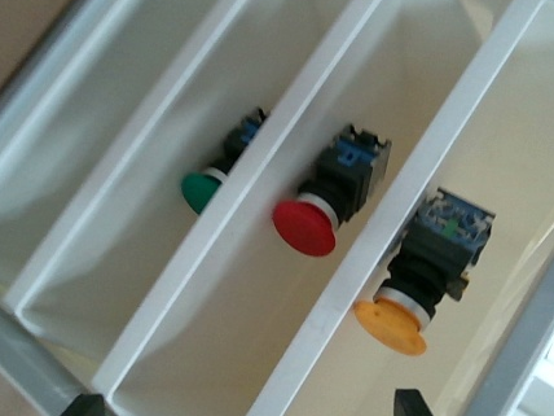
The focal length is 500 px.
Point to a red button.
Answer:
[306,226]

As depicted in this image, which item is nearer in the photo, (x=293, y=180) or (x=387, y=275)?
(x=387, y=275)

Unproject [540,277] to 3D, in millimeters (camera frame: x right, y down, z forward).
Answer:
(95, 25, 178)

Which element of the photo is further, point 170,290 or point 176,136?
point 176,136

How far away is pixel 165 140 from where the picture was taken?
27.9cm

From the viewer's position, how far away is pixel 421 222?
0.219 meters

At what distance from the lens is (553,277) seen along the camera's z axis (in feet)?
0.577

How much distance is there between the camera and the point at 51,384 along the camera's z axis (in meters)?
0.226

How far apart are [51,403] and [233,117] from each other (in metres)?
0.185

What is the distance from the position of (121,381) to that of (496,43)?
0.221 metres

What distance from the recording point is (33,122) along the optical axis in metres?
0.288

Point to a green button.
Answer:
(205, 191)

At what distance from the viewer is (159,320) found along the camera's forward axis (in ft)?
0.733

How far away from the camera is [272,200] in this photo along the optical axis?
25.6 cm

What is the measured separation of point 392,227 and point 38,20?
0.226 metres

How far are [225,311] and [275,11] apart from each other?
174 millimetres

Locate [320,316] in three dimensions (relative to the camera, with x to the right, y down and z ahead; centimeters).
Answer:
(1.7, 4.3, 19.8)

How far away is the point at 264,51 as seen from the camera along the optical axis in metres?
0.304

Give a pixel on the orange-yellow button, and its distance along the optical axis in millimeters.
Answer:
(395, 323), 220 millimeters
